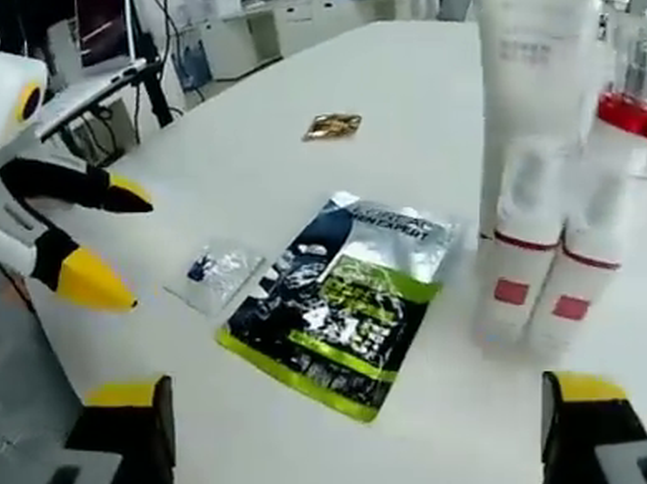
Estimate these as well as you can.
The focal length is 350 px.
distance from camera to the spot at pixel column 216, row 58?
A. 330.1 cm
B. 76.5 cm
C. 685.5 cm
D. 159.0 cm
A.
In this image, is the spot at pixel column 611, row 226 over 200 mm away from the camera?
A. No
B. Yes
A.
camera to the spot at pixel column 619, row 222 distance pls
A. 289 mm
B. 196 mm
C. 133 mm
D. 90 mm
D.
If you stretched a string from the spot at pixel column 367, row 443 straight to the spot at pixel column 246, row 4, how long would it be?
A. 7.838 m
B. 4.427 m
B.
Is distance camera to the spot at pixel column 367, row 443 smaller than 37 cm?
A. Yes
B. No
A.
